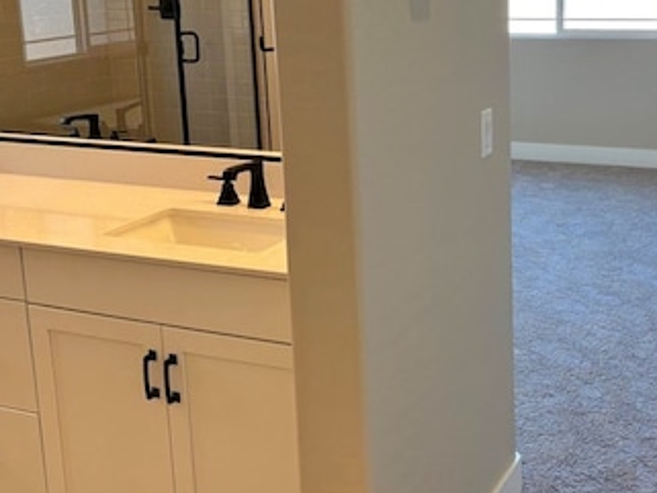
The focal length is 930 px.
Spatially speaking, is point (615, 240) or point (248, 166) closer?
point (248, 166)

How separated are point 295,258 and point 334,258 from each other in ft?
0.27

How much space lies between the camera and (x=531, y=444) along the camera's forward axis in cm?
283

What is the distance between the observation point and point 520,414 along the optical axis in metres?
3.02

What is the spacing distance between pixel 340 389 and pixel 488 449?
77 centimetres

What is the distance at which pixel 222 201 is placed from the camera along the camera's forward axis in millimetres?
2512

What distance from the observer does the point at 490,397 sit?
2296 mm

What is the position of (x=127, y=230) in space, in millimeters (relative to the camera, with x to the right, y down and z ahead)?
(-490, -44, 2362)

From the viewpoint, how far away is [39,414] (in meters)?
2.38

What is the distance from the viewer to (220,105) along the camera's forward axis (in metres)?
2.73

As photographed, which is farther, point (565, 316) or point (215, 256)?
point (565, 316)

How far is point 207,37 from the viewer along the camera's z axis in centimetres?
273

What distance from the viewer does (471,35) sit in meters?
1.95

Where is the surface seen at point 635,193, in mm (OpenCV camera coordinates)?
(1848, -314, 5440)

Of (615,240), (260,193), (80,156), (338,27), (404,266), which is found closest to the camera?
(338,27)

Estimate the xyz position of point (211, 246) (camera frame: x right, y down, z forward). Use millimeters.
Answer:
(-301, -3, 2485)

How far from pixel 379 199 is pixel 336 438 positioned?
17.5 inches

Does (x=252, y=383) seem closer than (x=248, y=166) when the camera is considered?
Yes

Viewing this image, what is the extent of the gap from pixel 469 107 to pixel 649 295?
2249mm

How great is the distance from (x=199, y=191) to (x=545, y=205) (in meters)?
3.02

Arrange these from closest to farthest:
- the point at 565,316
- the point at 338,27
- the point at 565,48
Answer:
the point at 338,27 < the point at 565,316 < the point at 565,48

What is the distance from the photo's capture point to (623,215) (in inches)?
197

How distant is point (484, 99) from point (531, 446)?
1233 millimetres
